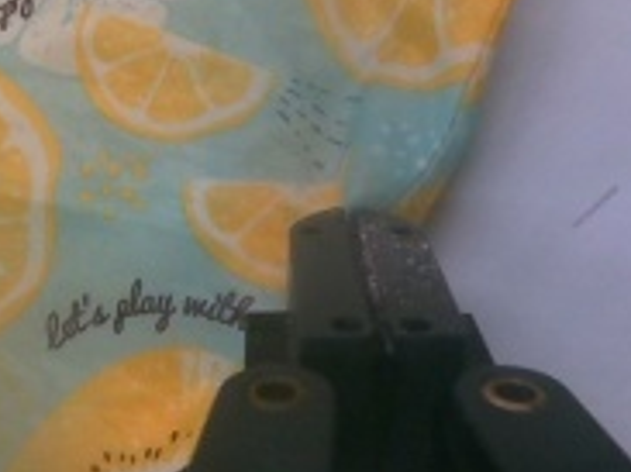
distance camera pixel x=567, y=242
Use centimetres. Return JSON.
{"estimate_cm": 11.8}
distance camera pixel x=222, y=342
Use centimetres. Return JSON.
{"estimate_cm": 10.2}
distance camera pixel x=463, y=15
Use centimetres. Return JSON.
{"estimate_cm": 10.8}
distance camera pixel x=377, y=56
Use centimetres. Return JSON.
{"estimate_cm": 10.7}
